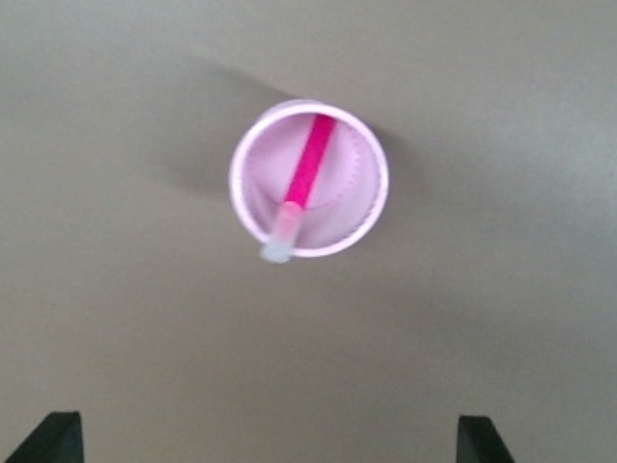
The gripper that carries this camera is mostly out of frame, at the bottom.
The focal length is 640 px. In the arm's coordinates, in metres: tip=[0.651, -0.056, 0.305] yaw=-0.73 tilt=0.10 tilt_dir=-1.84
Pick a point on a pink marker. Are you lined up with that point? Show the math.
Pink marker: pixel (279, 247)
Where the gripper would land: (276, 258)
Offset right in the image: about 0.002 m
Offset up in the image: about 0.006 m
Image right, in the arm's axes = (cos(yaw), sin(yaw)) = (cos(-0.73), sin(-0.73)) = (0.745, -0.667)
Image up, in the arm's axes = (-sin(yaw), cos(yaw)) = (0.667, 0.745)
Move = offset right * image right + offset up * image up = 0.002 * (0.745, -0.667) + 0.006 * (0.667, 0.745) = (0.005, 0.003) m
New position = tip + move = (0.651, -0.056) + (0.005, 0.003) = (0.656, -0.053) m
Length of the move = sqrt(0.005^2 + 0.003^2) = 0.006 m
Lined up (within 0.02 m)? 0.006 < 0.02, so yes
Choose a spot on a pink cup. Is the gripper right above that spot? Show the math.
Pink cup: pixel (351, 187)
Where the gripper would land: (276, 258)
Offset right in the image: about 0.053 m
Offset up in the image: about 0.028 m
Image right, in the arm's axes = (cos(yaw), sin(yaw)) = (cos(-0.73), sin(-0.73)) = (0.745, -0.667)
Image up, in the arm's axes = (-sin(yaw), cos(yaw)) = (0.667, 0.745)
Move = offset right * image right + offset up * image up = 0.053 * (0.745, -0.667) + 0.028 * (0.667, 0.745) = (0.058, -0.014) m
New position = tip + move = (0.651, -0.056) + (0.058, -0.014) = (0.709, -0.070) m
Length of the move = sqrt(0.058^2 + (-0.014)^2) = 0.060 m
Lined up (within 0.02 m)? 0.060 >= 0.02, so no
